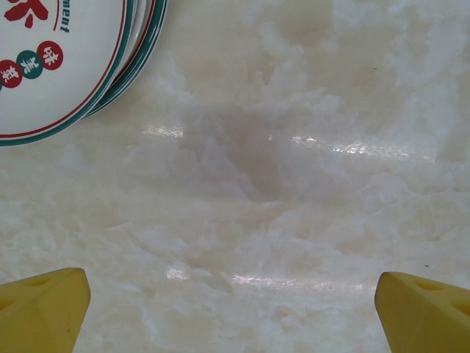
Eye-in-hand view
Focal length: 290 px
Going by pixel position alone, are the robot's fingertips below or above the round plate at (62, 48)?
Below.
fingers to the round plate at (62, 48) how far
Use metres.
Roughly 0.174 metres.
